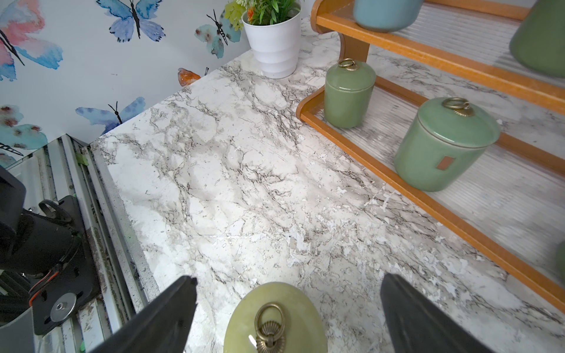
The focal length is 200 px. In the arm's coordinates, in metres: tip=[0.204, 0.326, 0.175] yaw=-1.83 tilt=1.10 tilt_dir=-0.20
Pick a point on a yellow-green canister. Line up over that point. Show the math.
Yellow-green canister: pixel (274, 321)
Going straight down, the gripper lands at: (295, 305)
Gap right in the picture ≈ -0.016 m
Gap up in the picture ≈ -0.009 m
Picture right, in the arm's axes = (cos(yaw), sin(yaw)) = (cos(-1.83), sin(-1.83)) = (-0.256, -0.967)
Picture up, in the arm's axes = (-sin(yaw), cos(yaw)) = (0.967, -0.256)
Move = gap right × picture right + gap up × picture up = -0.016 × (-0.256, -0.967) + (-0.009) × (0.967, -0.256) = (-0.005, 0.018) m
New position = tip + move = (0.204, 0.326) + (-0.005, 0.018) = (0.199, 0.344) m
Distance to move = √((-0.005)² + 0.018²) = 0.019 m
Lined up to begin with (within 0.02 m)? 0.019 < 0.02, so yes
